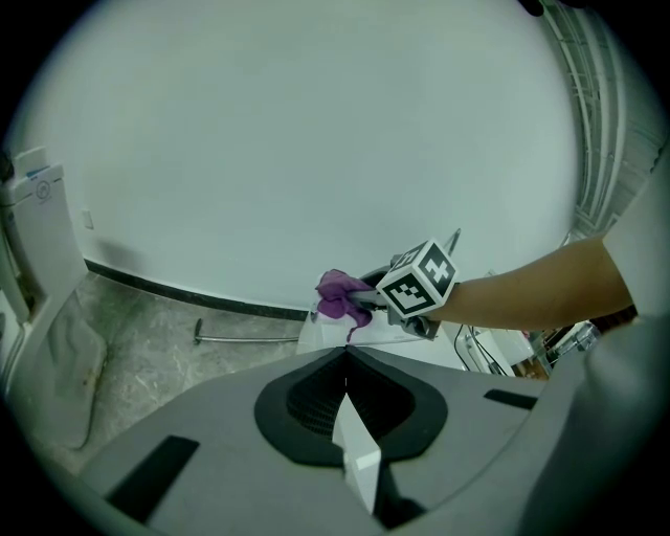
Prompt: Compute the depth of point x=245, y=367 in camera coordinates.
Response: 21.6 inches or so.

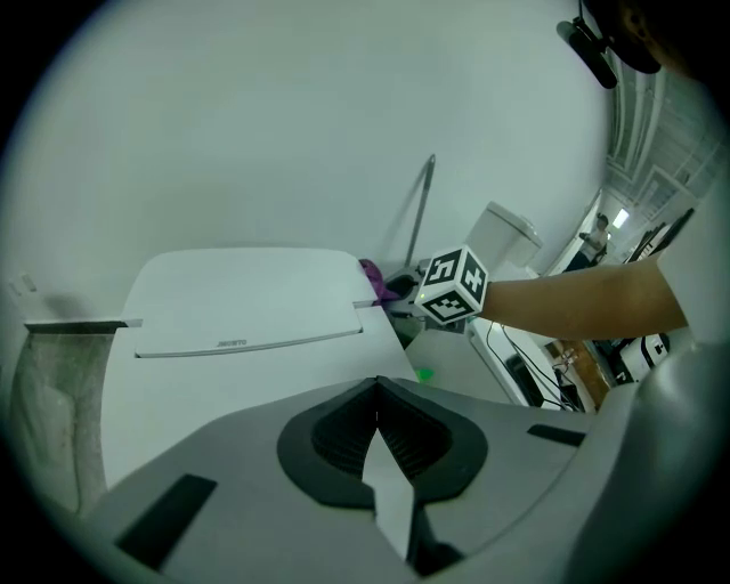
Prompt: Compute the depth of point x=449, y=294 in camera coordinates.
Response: 7.6 inches or so.

